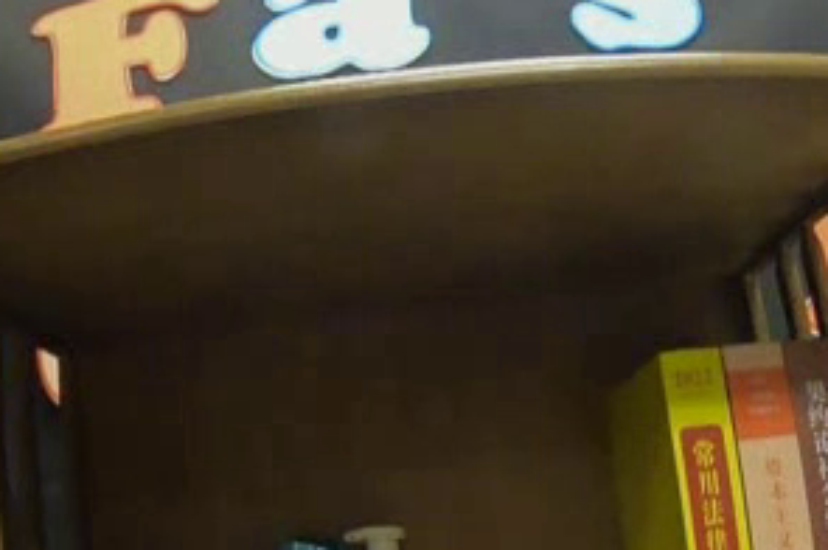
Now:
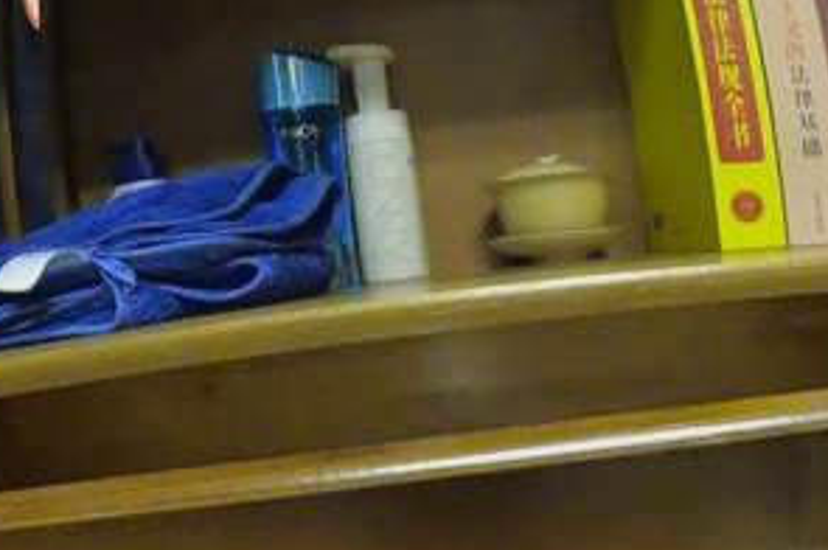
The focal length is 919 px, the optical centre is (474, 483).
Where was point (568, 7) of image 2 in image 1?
[569, 462]
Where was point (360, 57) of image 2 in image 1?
[374, 539]
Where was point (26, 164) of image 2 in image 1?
out of view
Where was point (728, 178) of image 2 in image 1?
out of view
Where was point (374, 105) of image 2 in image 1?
out of view
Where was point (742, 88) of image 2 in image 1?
out of view
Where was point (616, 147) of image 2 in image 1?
out of view
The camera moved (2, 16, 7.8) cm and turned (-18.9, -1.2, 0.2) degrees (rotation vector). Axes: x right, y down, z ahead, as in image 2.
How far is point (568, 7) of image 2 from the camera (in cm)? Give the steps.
In image 1: (569, 462)
Lens distortion: too large to triangulate
Estimated depth: about 60.0 cm
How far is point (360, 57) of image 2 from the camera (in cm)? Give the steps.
In image 1: (374, 539)
Lens distortion: too large to triangulate
Estimated depth: about 56.6 cm
